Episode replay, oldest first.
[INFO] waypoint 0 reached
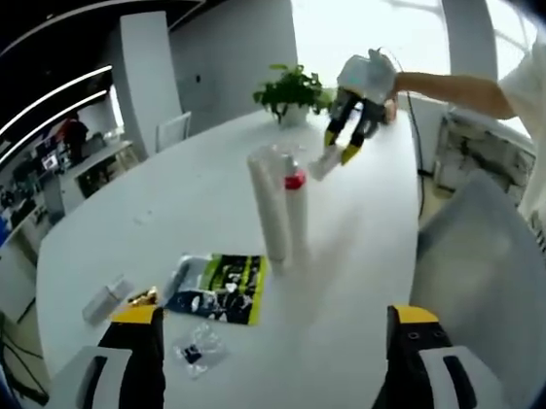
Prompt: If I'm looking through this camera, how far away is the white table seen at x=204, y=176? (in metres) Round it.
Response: Approx. 0.62 meters

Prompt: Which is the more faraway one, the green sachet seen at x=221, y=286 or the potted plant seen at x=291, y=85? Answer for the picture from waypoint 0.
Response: The potted plant

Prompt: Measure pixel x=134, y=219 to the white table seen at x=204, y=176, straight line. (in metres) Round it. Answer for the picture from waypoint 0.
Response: Approx. 0.25 meters

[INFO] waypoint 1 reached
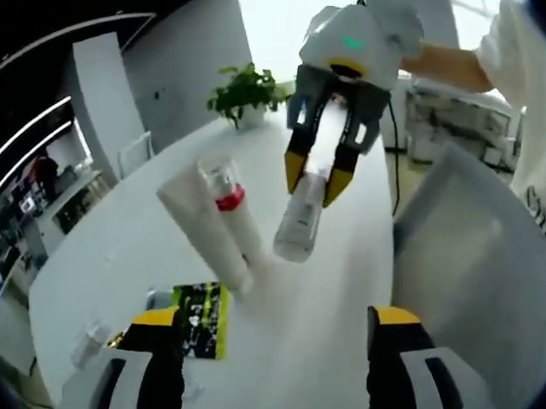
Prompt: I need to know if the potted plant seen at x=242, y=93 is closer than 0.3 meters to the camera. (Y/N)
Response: N

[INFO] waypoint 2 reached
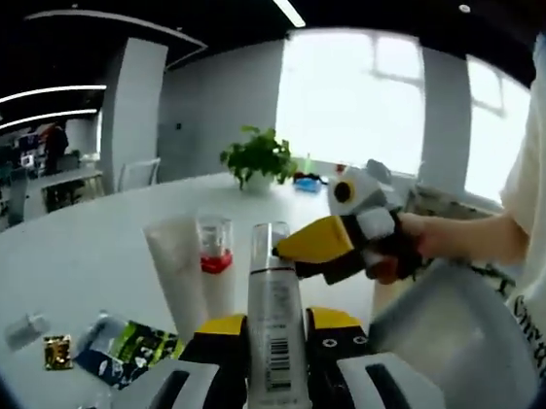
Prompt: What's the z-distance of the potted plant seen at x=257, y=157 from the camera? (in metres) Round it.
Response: Approx. 0.97 meters

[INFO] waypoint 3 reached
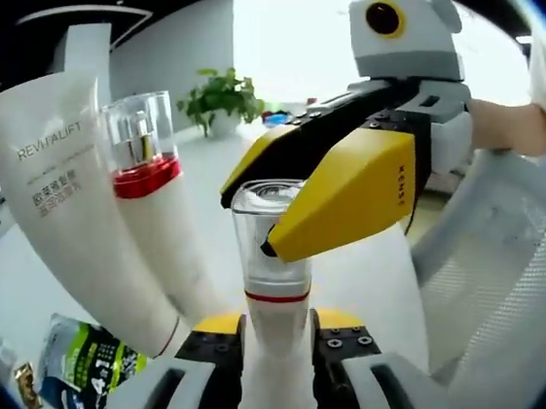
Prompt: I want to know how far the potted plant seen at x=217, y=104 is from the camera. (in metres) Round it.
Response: Approx. 0.77 meters

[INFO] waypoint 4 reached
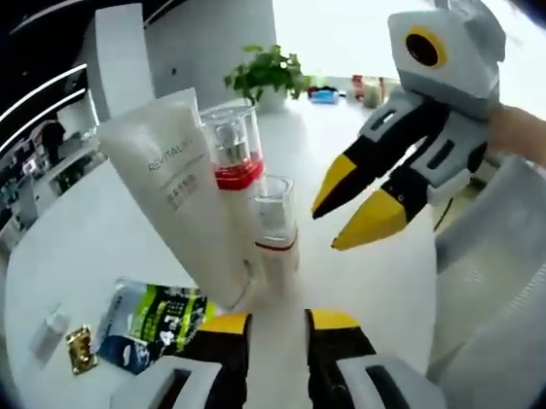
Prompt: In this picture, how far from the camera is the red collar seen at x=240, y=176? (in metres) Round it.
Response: Approx. 0.13 meters

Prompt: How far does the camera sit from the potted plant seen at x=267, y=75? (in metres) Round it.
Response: Approx. 0.76 meters

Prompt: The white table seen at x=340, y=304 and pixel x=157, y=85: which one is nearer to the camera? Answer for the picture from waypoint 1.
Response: The white table seen at x=340, y=304

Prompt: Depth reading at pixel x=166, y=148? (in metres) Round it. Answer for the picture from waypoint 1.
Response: Approx. 1.12 meters

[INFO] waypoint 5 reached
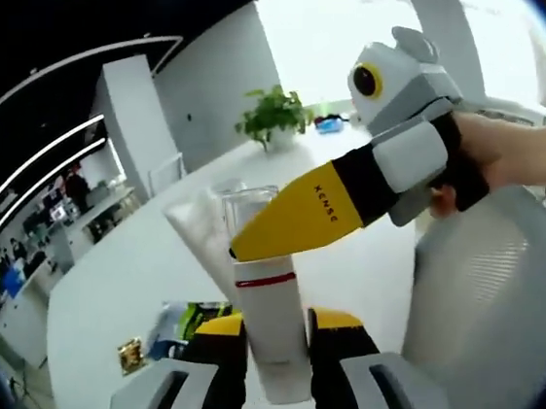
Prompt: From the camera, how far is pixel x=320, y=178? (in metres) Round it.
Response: Approx. 0.07 meters

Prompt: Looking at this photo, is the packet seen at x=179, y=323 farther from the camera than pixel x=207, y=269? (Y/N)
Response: Y

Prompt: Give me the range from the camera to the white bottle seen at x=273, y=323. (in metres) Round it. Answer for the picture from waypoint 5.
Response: Approx. 0.08 meters

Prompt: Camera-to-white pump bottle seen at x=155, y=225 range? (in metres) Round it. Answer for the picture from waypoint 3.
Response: Approx. 0.09 meters

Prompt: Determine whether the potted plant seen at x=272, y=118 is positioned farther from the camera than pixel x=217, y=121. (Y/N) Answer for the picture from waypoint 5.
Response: N

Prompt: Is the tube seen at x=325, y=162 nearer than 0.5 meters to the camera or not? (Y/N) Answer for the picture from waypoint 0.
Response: Y

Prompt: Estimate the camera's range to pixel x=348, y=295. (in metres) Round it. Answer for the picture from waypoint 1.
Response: Approx. 0.23 meters

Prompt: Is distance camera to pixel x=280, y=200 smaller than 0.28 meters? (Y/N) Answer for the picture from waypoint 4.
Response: Y

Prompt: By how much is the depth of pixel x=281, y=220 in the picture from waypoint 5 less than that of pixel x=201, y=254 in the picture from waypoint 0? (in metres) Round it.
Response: 0.27 meters

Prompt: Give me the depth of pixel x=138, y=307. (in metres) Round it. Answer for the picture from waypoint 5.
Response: Approx. 0.31 meters

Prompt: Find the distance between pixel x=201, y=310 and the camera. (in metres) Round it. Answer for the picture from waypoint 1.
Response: Approx. 0.25 meters

